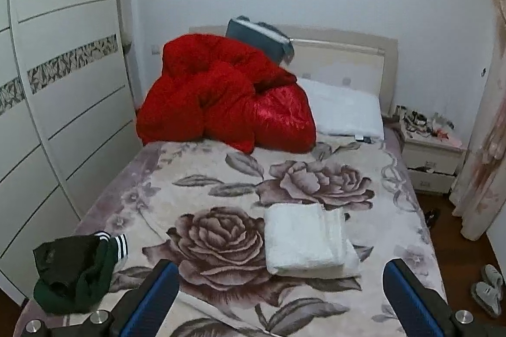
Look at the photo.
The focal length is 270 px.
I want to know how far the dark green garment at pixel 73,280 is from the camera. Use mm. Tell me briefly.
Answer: That's 583 millimeters.
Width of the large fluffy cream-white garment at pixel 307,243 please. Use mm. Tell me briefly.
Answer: The large fluffy cream-white garment at pixel 307,243: about 253 millimeters.
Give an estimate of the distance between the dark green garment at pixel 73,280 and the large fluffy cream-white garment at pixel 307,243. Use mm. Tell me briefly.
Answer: It comes to 711 millimeters.
